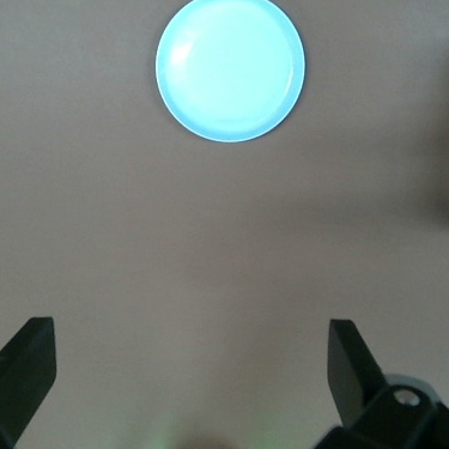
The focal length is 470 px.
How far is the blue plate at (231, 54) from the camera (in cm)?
58.8
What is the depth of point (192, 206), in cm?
62.6
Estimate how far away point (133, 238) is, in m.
0.637
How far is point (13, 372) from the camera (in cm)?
12.1
